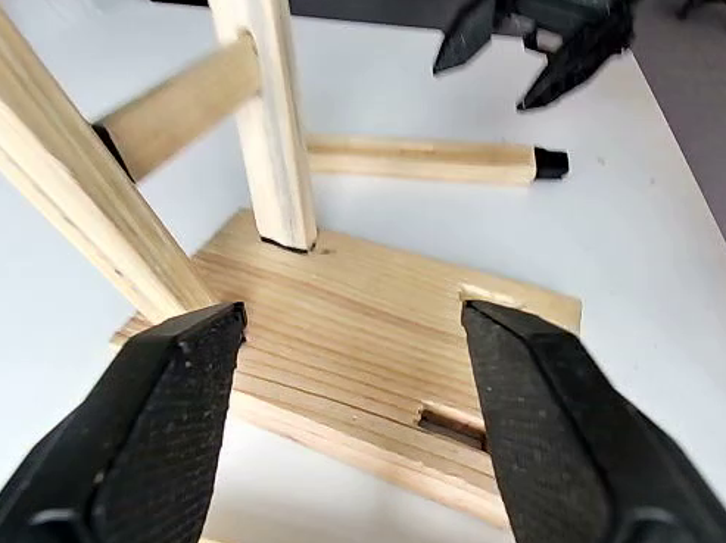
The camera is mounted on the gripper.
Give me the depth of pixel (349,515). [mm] ~198 mm
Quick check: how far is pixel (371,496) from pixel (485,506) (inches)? ~2.0 in
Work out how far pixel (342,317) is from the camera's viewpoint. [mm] ~251 mm
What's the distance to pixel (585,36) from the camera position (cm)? ~23.4 cm
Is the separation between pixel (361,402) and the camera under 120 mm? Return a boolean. false
